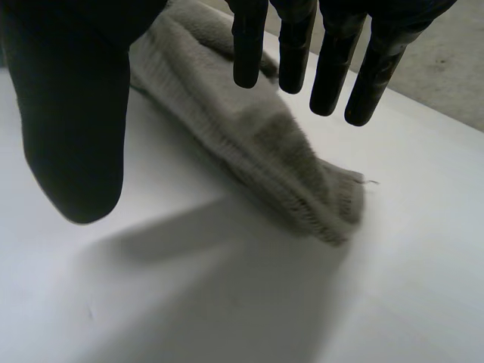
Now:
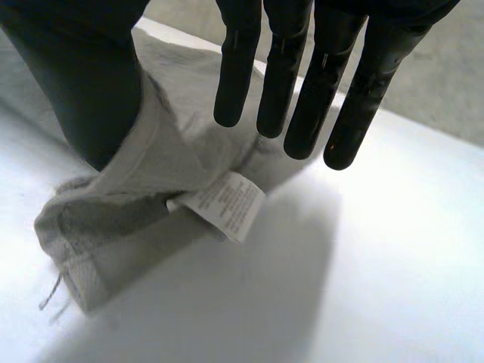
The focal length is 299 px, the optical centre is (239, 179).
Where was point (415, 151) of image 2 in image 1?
out of view
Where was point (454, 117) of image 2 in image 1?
out of view
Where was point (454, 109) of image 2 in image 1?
out of view
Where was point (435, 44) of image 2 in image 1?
out of view
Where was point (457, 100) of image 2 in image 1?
out of view
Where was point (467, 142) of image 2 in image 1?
out of view
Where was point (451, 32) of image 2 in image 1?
out of view
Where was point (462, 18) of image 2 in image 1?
out of view
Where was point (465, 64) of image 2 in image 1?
out of view
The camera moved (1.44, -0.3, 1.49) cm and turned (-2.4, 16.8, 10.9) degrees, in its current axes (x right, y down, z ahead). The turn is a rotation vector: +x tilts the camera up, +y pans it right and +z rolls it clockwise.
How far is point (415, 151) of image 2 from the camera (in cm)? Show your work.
Match in image 1: out of view, so can't triangulate
Depth by eye: about 47.1 cm
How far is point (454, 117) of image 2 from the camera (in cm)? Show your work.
Match in image 1: out of view, so can't triangulate
Depth by eye: about 55.5 cm
